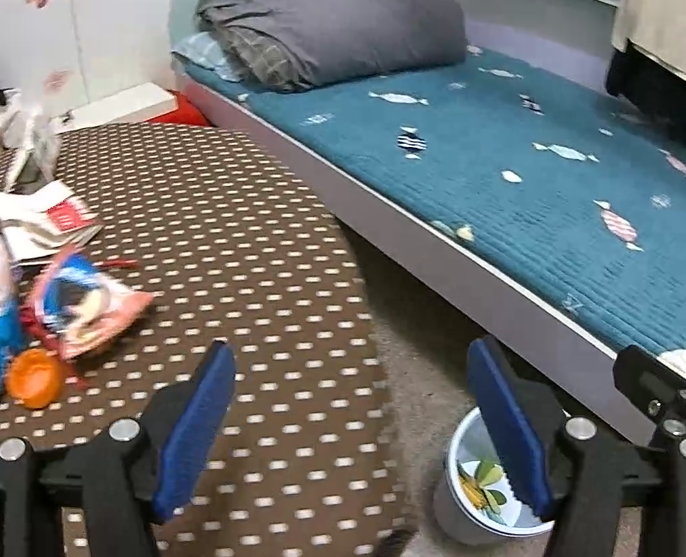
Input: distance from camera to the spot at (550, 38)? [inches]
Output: It's about 53.3 inches away.
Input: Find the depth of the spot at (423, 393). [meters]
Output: About 0.948 meters.
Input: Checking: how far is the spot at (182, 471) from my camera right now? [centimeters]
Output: Estimated at 7.5 centimeters.
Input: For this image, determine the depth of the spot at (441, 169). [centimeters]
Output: It's 83.8 centimeters away.
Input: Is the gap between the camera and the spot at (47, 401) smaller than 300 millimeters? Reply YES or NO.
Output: YES
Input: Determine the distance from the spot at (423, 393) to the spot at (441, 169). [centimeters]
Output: roughly 51.3 centimeters
